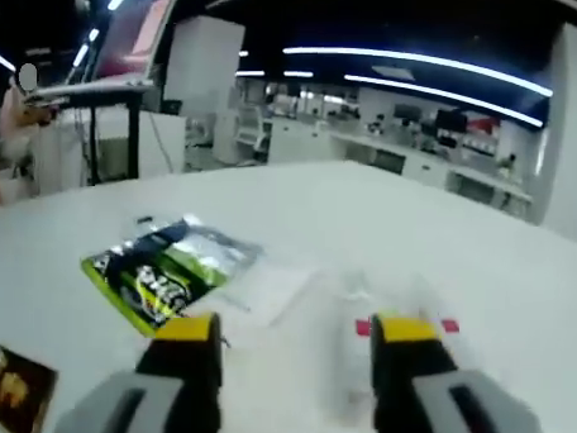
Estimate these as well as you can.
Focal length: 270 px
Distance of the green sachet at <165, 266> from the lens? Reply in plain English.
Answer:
The depth of the green sachet at <165, 266> is 8.9 inches.
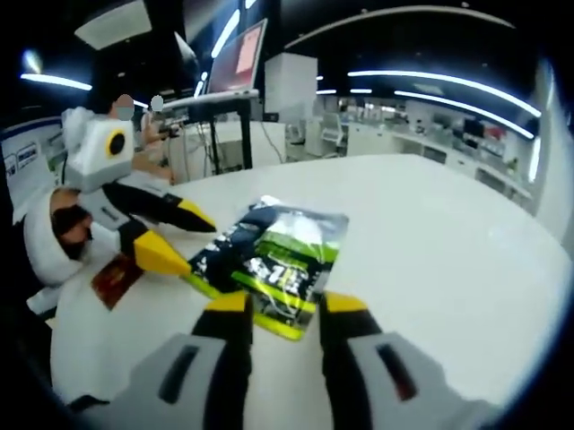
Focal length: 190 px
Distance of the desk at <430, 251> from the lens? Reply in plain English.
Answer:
The depth of the desk at <430, 251> is 6.5 inches.
